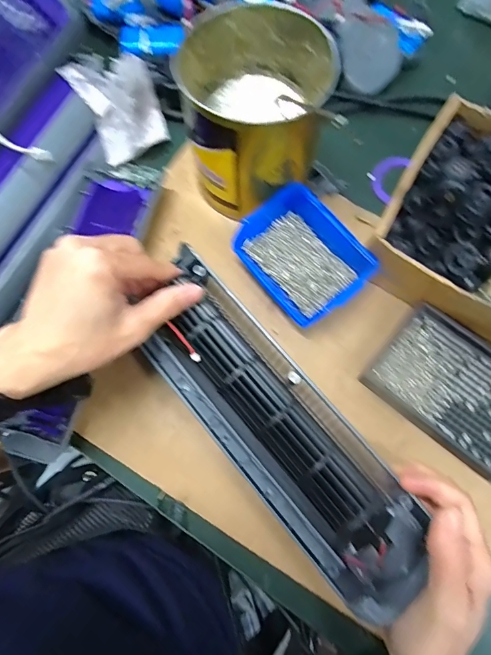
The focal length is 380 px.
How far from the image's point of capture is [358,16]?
38.2cm

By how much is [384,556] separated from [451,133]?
338 mm

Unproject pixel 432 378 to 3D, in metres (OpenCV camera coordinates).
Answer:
(0.161, 0.044, 0.329)

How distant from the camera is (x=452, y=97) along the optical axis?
0.34 meters

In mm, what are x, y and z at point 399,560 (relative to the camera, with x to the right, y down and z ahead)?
(106, 160, 261)

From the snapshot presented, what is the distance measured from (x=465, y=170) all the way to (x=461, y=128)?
47 millimetres

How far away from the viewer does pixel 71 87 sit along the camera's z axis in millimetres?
367

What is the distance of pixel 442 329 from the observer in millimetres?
339

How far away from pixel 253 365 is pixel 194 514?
145 millimetres

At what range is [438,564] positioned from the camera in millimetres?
221

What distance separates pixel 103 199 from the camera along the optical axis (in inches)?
14.52

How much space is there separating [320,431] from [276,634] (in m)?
0.29

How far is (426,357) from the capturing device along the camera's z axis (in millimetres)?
332

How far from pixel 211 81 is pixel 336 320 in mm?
251

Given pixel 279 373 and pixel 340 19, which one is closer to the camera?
pixel 279 373

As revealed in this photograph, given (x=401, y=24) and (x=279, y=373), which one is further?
(x=401, y=24)

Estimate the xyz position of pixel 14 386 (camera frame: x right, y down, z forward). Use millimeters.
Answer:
(-141, 36, 233)

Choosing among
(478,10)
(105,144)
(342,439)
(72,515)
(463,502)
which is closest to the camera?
(463,502)

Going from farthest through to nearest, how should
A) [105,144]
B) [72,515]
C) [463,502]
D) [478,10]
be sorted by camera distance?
[478,10]
[105,144]
[72,515]
[463,502]

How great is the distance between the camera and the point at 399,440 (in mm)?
337

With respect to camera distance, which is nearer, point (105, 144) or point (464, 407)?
point (464, 407)

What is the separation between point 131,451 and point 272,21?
0.38 meters

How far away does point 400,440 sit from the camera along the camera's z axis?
1.104 ft
